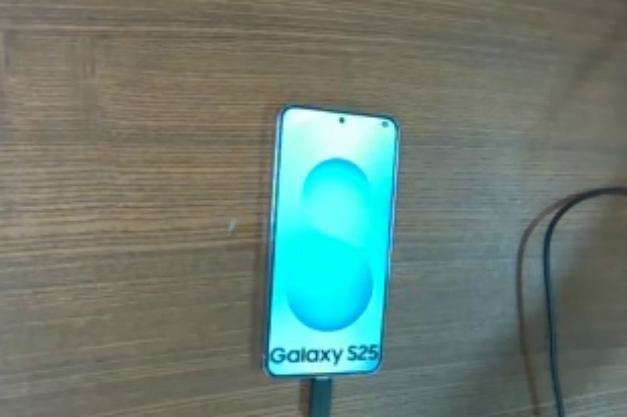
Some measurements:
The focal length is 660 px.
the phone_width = 70mm.
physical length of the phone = 144mm.
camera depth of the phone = 355mm.
